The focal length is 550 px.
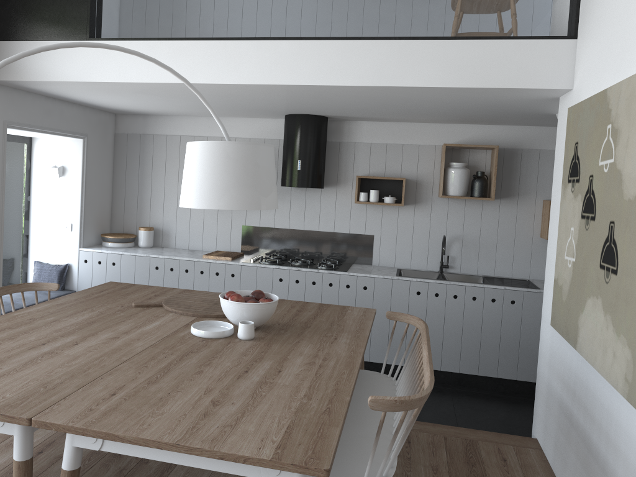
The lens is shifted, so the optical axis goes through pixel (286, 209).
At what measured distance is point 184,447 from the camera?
1.59 m

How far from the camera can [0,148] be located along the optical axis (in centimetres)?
432

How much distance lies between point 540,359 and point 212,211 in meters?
3.39

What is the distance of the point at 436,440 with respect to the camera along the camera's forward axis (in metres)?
3.35

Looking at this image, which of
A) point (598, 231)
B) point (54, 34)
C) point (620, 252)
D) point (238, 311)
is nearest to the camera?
point (620, 252)

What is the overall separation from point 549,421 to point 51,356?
9.02ft

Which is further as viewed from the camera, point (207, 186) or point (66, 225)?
point (66, 225)

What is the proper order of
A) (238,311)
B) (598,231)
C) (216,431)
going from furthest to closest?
(238,311) → (598,231) → (216,431)

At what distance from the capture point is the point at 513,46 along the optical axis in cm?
325

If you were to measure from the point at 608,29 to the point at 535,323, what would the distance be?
8.71 feet

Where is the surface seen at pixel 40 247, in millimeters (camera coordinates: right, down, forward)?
(-2489, 388, 5549)

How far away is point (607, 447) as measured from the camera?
230 centimetres

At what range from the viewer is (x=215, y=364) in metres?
2.28

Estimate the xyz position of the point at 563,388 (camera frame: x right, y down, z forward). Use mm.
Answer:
(1503, 971, 2969)

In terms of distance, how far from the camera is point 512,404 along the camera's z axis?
436cm

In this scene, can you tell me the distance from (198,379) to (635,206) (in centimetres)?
177

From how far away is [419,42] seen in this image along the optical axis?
3366 millimetres

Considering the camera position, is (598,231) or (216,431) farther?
(598,231)

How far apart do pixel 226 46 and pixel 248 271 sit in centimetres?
218

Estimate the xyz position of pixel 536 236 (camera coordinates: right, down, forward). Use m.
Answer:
(2.29, 0.25, 5.03)

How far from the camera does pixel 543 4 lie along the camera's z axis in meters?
3.27

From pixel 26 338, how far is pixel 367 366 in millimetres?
3138

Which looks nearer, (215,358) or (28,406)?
(28,406)
